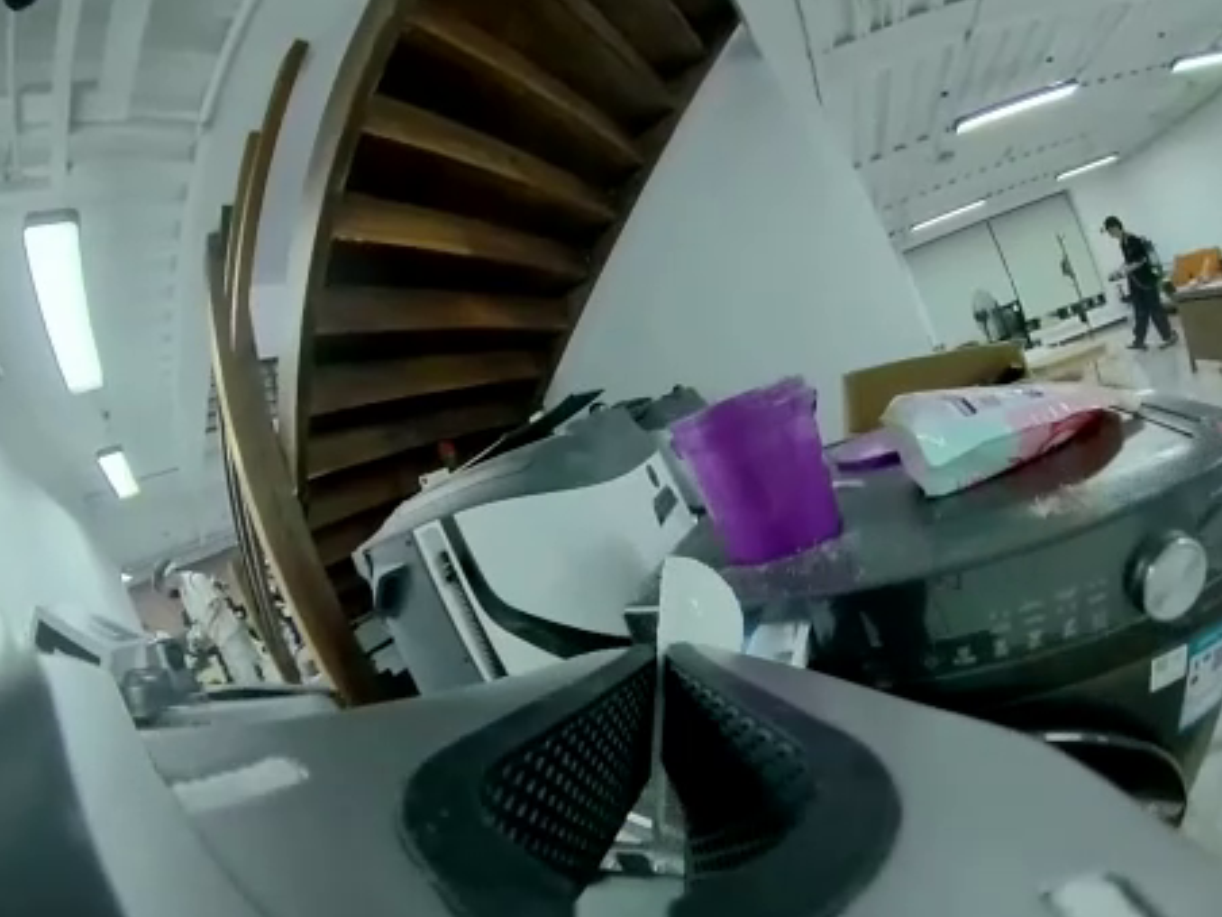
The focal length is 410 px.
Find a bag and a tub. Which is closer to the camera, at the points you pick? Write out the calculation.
Bag: at (1001, 431), depth ≈ 32.7 cm
Tub: at (766, 463), depth ≈ 38.8 cm
Comparison: 32.7 < 38.8
Answer: bag
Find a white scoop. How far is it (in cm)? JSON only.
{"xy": [696, 612], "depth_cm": 12.0}
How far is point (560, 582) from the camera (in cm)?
64.8
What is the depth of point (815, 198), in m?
1.530
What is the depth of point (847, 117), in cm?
240.5
